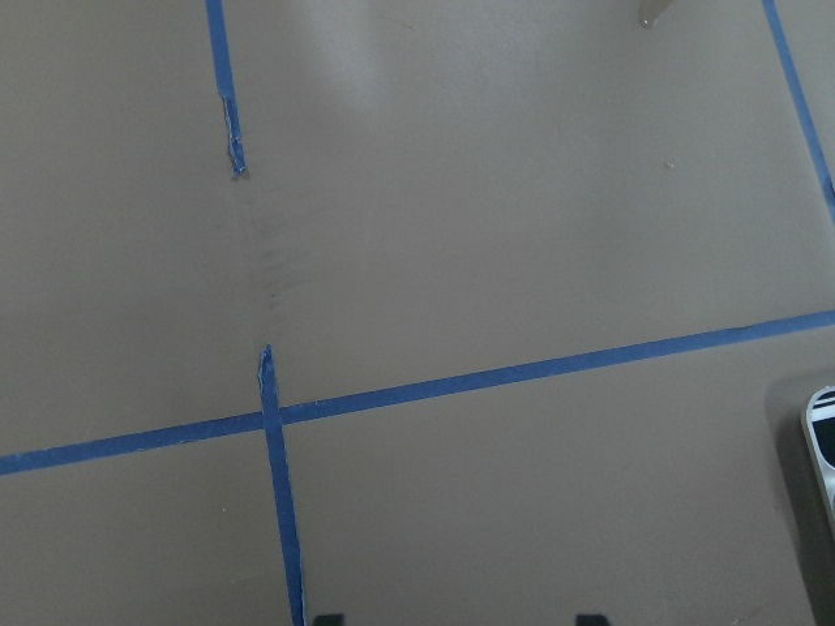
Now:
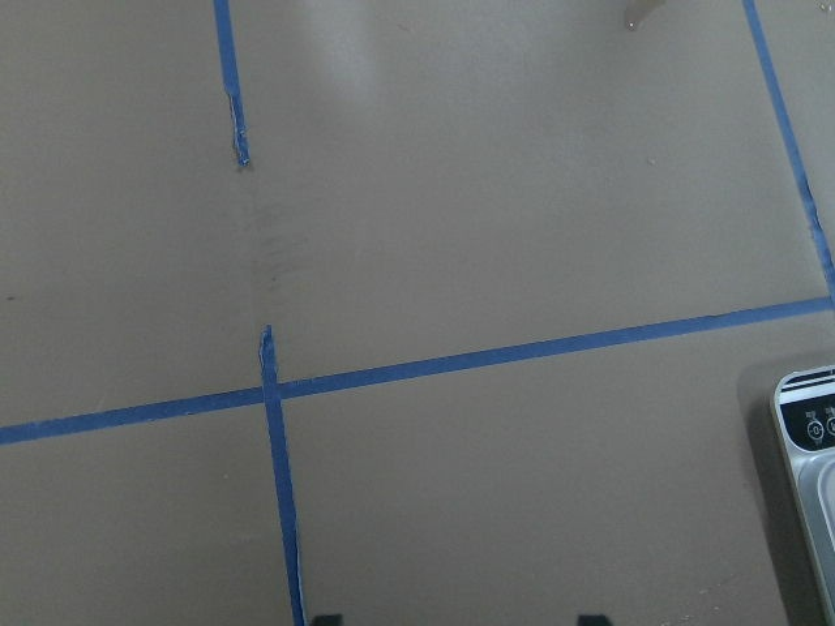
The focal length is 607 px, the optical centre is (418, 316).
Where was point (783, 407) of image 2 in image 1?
[816, 425]
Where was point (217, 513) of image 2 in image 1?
[214, 549]
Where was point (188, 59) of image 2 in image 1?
[179, 61]
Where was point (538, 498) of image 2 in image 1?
[558, 527]
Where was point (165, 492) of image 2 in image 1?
[158, 528]
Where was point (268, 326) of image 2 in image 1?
[267, 346]
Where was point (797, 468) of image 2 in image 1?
[832, 489]
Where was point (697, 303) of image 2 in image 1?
[721, 314]
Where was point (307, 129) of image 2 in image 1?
[306, 135]
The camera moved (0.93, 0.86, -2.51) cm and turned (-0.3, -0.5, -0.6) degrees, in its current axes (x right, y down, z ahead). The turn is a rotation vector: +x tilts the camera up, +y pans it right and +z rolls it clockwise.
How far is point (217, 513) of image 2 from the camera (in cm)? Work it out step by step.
Match in image 1: (214, 549)
Lens distortion: small
Without the rotation = (214, 549) rotated by (0.3, 0.5, 0.6) degrees = (218, 543)
Parallax in y = 543 - 513 = 30 px
Pixels from centre = 543 - 316 = 227 px
Depth = (focal length * move down - pixels from centre * move ahead) / parallax = (607 * 0.86 - 227 * (-2.51)) / 30 = (522.02 - (-569.77)) / 30 = 1091.79 / 30 = 36.4 cm
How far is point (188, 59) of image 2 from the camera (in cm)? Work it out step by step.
Match in image 1: (179, 61)
Lens distortion: small
Without the rotation = (179, 61) rotated by (0.3, 0.5, 0.6) degrees = (187, 56)
Parallax in y = 56 - 59 = -3 px, too small to triangulate
Depth: about 40.8 cm
